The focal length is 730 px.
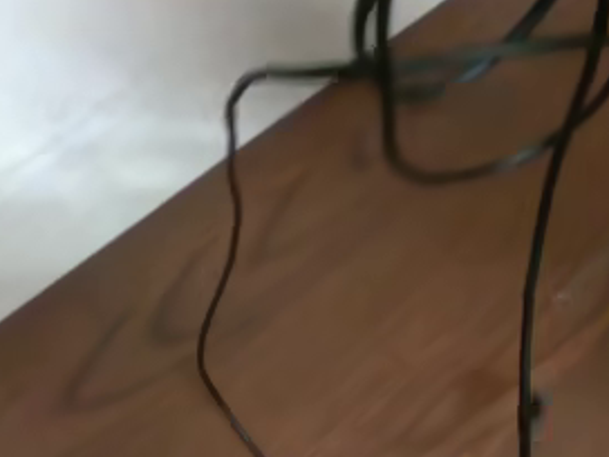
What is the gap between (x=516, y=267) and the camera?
0.625m

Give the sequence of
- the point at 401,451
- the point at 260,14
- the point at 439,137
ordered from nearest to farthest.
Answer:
the point at 401,451
the point at 260,14
the point at 439,137

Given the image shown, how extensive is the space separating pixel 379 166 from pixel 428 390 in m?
0.223

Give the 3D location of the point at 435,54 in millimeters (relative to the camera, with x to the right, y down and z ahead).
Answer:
(131, -175, 767)

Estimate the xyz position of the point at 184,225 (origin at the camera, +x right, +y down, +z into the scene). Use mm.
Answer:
(-111, -3, 662)

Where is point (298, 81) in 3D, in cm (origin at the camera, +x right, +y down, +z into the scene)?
(-0.7, -14.1, 71.5)

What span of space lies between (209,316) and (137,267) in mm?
84

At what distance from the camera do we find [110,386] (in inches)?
22.56

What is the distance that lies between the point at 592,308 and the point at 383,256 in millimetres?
170

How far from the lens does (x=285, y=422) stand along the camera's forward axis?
0.553 meters

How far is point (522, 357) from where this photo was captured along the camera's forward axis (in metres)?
0.579

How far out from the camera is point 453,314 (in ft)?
1.975

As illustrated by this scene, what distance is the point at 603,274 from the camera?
620 mm

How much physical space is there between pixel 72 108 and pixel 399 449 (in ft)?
1.144

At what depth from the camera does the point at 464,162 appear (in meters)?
0.692

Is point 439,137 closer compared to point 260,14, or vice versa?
point 260,14

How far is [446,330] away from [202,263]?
0.214m

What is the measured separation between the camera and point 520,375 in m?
0.571

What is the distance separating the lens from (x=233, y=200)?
67.5cm

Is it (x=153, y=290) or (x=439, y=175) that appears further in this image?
(x=439, y=175)

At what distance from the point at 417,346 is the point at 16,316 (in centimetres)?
34.1

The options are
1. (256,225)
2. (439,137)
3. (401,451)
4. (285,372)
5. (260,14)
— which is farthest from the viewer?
(439,137)

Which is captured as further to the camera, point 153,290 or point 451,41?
point 451,41
